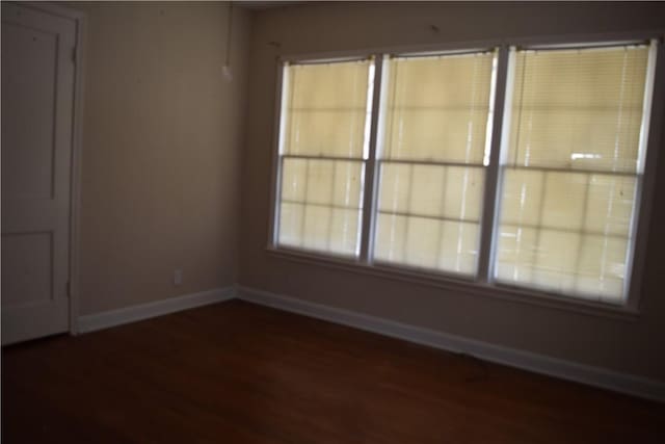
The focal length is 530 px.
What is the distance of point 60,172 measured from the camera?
3.79 meters

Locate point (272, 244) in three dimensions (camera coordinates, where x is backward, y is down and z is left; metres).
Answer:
(-5.14, 0.22, 0.58)

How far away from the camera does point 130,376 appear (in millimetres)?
3332

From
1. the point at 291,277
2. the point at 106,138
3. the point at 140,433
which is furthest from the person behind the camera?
the point at 291,277

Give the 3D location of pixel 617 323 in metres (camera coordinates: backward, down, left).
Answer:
(-3.58, 0.69, -1.92)

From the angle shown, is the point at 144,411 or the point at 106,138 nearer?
the point at 144,411

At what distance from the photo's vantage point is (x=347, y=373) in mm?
3629

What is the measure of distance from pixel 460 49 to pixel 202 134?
2354 millimetres

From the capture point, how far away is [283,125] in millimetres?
5023

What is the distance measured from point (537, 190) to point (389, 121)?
52.2 inches

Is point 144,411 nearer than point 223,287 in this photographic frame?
Yes

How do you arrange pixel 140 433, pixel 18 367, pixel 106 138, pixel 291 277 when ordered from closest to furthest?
pixel 140 433
pixel 18 367
pixel 106 138
pixel 291 277

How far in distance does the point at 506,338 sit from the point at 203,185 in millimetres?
2928

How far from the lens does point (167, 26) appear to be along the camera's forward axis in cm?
438

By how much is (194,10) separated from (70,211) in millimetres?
2022

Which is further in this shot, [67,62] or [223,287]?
[223,287]

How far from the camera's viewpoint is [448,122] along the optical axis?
4.11m

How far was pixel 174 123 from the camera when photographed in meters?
4.54

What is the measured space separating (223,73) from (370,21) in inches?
56.0

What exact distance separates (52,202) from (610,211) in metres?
3.87

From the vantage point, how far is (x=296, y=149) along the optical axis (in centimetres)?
496

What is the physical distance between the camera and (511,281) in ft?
12.9

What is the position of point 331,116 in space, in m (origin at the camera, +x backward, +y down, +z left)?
(-4.72, -0.93, 0.00)
